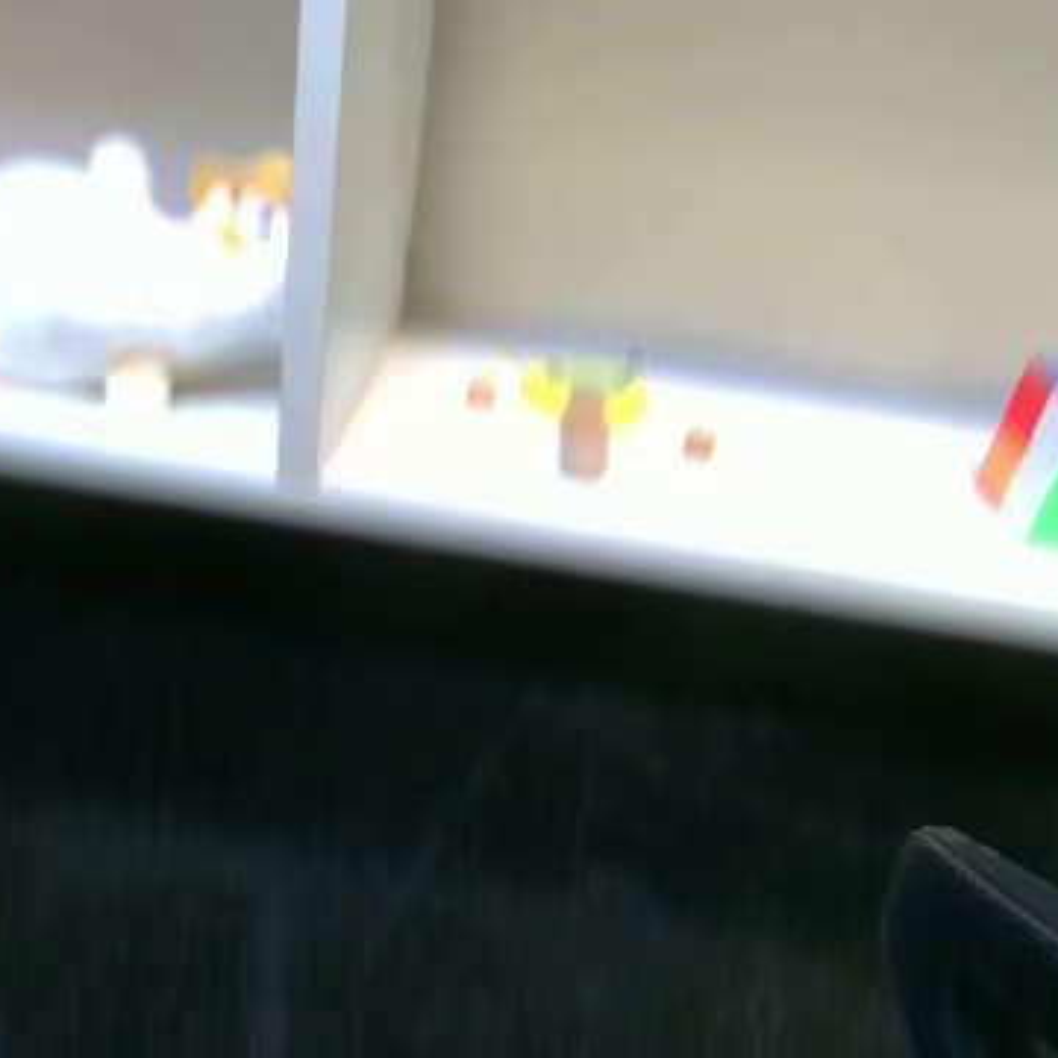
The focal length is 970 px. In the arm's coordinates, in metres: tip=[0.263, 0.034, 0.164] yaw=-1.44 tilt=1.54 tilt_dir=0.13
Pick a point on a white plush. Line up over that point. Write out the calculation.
White plush: pixel (127, 265)
Going straight down, the gripper lands: below the image
Offset right in the image ≈ -0.101 m
Offset up in the image ≈ 0.237 m
Image right, in the arm's axes = (cos(yaw), sin(yaw)) = (cos(-1.44), sin(-1.44)) = (0.130, -0.991)
Image up, in the arm's axes = (-sin(yaw), cos(yaw)) = (0.991, 0.130)
Move = offset right × image right + offset up × image up = -0.101 × (0.130, -0.991) + 0.237 × (0.991, 0.130) = (0.222, 0.131) m
Target = tip + move = (0.263, 0.034) + (0.222, 0.131) = (0.485, 0.165) m
Length of the move = √(0.222² + 0.131²) = 0.258 m
Lined up already (within 0.02 m)? 0.258 ≥ 0.02, so no
